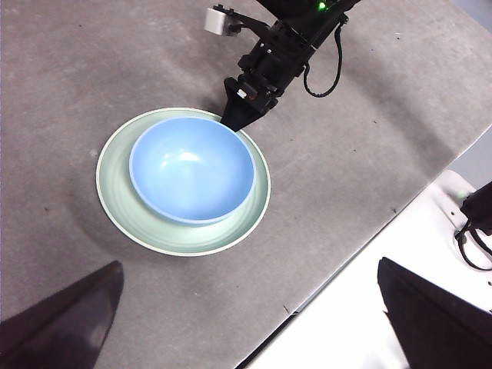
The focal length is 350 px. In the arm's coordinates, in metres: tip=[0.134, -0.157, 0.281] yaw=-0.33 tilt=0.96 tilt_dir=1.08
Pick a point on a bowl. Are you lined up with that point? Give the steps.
Bowl: at (193, 170)
Where the gripper would land if lowered straight down: (191, 364)
Offset right in the image ≈ -0.019 m
Offset up in the image ≈ 0.213 m
Image right, in the arm's axes = (cos(yaw), sin(yaw)) = (cos(-0.33), sin(-0.33)) = (0.946, -0.324)
Image up, in the arm's axes = (-sin(yaw), cos(yaw)) = (0.324, 0.946)
Move = offset right · image right + offset up · image up = -0.019 · (0.946, -0.324) + 0.213 · (0.324, 0.946) = (0.051, 0.208) m
Target = tip + move = (0.134, -0.157) + (0.051, 0.208) = (0.185, 0.051) m
Distance to move = √(0.051² + 0.208²) = 0.214 m
Lined up (within 0.02 m)? 0.214 ≥ 0.02, so no
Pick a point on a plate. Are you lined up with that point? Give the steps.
Plate: at (124, 208)
Where the gripper would land if lowered straight down: (191, 364)
Offset right in the image ≈ -0.090 m
Offset up in the image ≈ 0.148 m
Image right, in the arm's axes = (cos(yaw), sin(yaw)) = (cos(-0.33), sin(-0.33)) = (0.946, -0.324)
Image up, in the arm's axes = (-sin(yaw), cos(yaw)) = (0.324, 0.946)
Move = offset right · image right + offset up · image up = -0.090 · (0.946, -0.324) + 0.148 · (0.324, 0.946) = (-0.037, 0.169) m
Target = tip + move = (0.134, -0.157) + (-0.037, 0.169) = (0.097, 0.012) m
Distance to move = √((-0.037)² + 0.169²) = 0.173 m
Lined up (within 0.02 m)? 0.173 ≥ 0.02, so no
